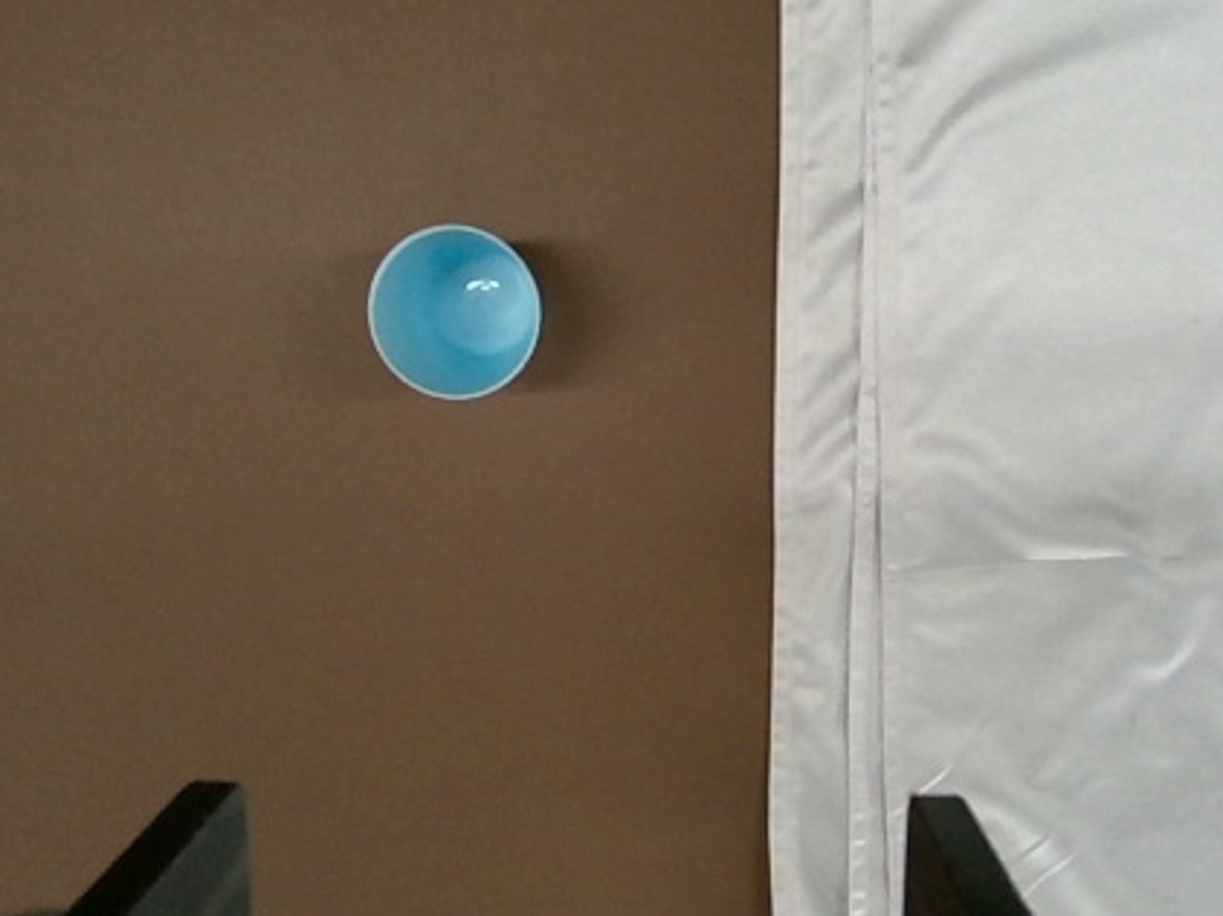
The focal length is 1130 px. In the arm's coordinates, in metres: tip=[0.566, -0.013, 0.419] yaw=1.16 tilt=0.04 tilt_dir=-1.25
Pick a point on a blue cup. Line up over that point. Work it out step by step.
Blue cup: at (456, 308)
Where the gripper would land: (656, 446)
Offset right in the picture ≈ -0.101 m
Offset up in the picture ≈ 0.074 m
Picture right, in the arm's axes = (cos(yaw), sin(yaw)) = (cos(1.16), sin(1.16)) = (0.399, 0.917)
Picture up, in the arm's axes = (-sin(yaw), cos(yaw)) = (-0.917, 0.399)
Move = offset right × picture right + offset up × picture up = -0.101 × (0.399, 0.917) + 0.074 × (-0.917, 0.399) = (-0.108, -0.063) m
New position = tip + move = (0.566, -0.013) + (-0.108, -0.063) = (0.458, -0.076) m
Length of the move = √((-0.108)² + (-0.063)²) = 0.125 m
Already lined up (within 0.02 m)? 0.125 ≥ 0.02, so no
